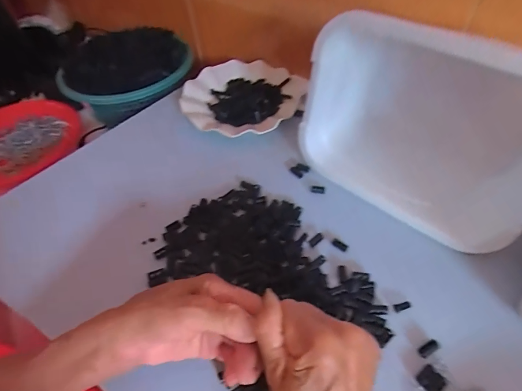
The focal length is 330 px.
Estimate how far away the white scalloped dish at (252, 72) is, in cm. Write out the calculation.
Opposite edges: (179, 98), (304, 102)
True span ≈ 19.5 cm
Span in the image = √((304 - 179)² + (102 - 98)²) = 125 px
Depth = focal length · true span / span in the image = 330 · 19.5 / 125 = 51.5 cm
